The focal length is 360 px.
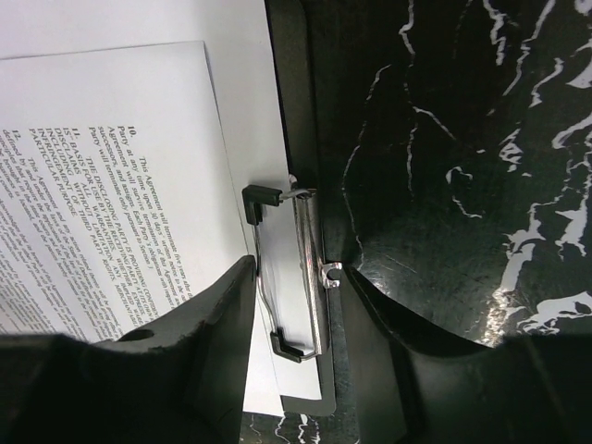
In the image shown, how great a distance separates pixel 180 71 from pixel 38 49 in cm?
5.4

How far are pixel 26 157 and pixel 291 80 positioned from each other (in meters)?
0.122

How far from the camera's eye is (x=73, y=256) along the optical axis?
183mm

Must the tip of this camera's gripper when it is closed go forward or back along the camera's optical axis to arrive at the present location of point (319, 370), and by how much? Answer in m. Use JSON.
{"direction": "forward", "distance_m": 0.046}

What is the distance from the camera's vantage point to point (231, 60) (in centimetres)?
11.6

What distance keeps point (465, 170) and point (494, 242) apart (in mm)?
33

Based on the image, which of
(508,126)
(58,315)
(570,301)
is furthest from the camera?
(58,315)

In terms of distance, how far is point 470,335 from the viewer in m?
0.162

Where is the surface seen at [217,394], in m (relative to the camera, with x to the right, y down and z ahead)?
(-0.019, 0.039, 0.083)

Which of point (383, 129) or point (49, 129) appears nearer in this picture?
point (383, 129)

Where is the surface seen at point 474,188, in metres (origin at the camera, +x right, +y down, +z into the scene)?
(0.060, -0.013, 0.124)

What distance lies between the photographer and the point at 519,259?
13.6 cm

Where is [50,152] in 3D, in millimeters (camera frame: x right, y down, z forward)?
(-104, -31, 149)

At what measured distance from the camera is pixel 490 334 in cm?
15.9

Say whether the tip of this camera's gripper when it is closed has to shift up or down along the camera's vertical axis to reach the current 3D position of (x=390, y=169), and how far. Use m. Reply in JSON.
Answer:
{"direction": "up", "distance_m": 0.039}

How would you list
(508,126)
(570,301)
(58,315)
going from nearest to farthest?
(508,126), (570,301), (58,315)

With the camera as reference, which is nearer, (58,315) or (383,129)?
(383,129)

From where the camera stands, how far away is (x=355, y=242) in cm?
14.6

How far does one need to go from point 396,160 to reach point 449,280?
5.8cm

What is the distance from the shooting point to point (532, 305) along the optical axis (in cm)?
14.7

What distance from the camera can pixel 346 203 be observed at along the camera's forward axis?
0.137 m

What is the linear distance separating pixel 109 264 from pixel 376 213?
134 mm

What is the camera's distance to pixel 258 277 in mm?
164

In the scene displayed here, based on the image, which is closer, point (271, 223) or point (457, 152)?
point (457, 152)

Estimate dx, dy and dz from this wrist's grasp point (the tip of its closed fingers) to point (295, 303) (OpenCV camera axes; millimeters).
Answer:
(0, 17, 19)

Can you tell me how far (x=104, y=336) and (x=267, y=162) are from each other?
6.43 inches

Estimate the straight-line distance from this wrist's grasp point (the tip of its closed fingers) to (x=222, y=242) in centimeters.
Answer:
3.5
